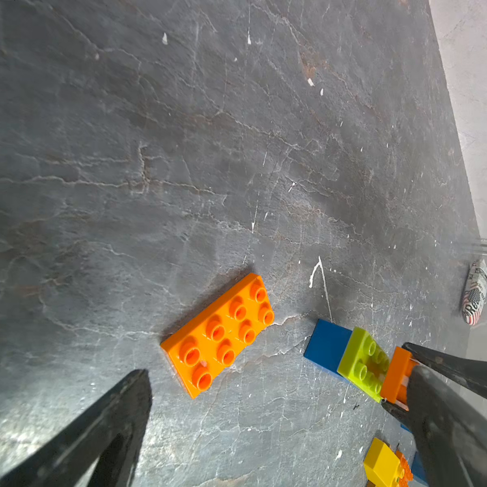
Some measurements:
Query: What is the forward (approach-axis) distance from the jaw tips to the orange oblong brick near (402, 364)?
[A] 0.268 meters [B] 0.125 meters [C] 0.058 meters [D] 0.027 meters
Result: [C] 0.058 meters
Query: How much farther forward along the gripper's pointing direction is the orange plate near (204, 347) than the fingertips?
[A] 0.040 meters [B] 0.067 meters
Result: [A] 0.040 meters
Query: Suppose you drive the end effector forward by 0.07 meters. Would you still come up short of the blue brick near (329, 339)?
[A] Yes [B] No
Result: [A] Yes
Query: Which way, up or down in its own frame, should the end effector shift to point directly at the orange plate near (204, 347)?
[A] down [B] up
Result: [A] down
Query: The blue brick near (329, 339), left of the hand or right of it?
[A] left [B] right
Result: [B] right
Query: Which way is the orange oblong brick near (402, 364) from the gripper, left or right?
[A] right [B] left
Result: [A] right
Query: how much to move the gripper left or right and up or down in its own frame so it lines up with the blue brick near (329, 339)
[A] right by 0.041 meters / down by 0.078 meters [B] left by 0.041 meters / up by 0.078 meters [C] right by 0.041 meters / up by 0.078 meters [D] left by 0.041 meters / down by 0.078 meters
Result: [A] right by 0.041 meters / down by 0.078 meters
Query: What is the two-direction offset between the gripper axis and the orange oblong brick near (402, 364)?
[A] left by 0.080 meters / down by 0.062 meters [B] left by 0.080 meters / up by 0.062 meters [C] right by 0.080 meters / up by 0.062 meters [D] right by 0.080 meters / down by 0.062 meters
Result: [D] right by 0.080 meters / down by 0.062 meters
